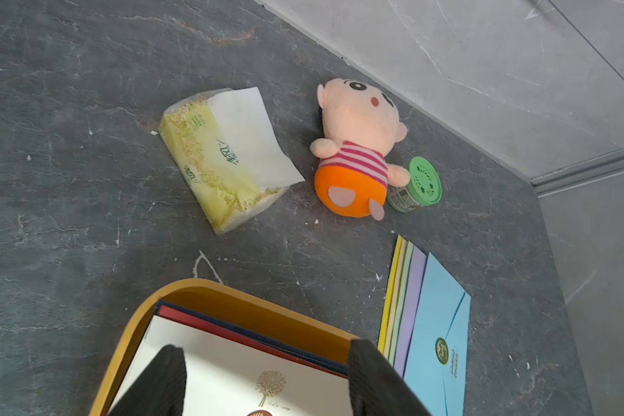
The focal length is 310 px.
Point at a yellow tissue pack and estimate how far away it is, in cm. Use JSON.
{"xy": [216, 130], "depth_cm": 31.8}
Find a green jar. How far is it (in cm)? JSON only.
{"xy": [422, 193], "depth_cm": 44.3}
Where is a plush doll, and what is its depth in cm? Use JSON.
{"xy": [359, 114], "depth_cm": 38.4}
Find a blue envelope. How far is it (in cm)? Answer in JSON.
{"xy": [438, 351], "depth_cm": 41.9}
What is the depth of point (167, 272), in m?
0.29
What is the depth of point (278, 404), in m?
0.24
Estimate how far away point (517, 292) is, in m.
0.56
